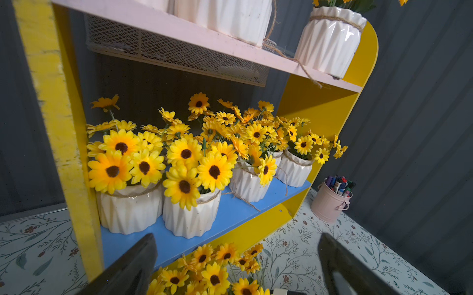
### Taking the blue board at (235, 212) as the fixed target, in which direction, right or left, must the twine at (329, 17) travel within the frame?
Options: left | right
left

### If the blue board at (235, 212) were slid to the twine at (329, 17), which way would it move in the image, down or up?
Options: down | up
up

